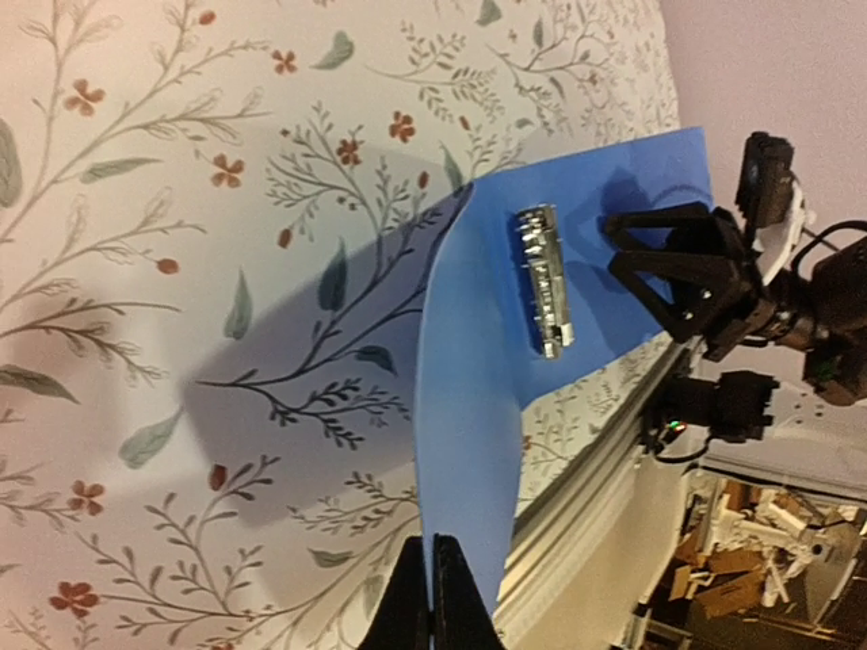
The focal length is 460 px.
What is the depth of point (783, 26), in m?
0.437
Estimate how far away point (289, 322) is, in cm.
18.4
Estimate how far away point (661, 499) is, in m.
0.646
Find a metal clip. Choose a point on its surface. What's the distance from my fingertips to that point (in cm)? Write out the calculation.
Where the fingertips would meet: at (431, 557), depth ≈ 9.3 cm
Metal clip: at (537, 222), depth ≈ 27.1 cm
Ahead = object depth − fingertip depth = 27.1 − 9.3 = 17.8 cm
Right of the fingertips ≈ 6.5 cm
Down from the fingertips ≈ -11.1 cm
Straight-line distance = √(ahead² + right² + down²) = √(17.8² + 6.5² + (-11.1)²) = 22.0 cm
